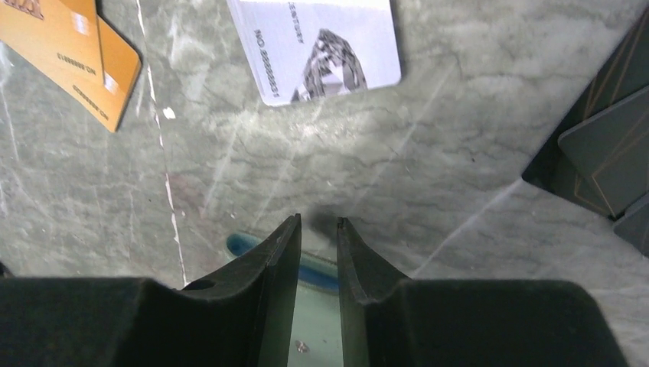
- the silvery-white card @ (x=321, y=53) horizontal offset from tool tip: right 0.002 m
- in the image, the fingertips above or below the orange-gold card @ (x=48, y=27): below
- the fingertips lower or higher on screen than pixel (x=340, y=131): lower
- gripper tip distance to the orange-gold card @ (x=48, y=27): 0.165 m
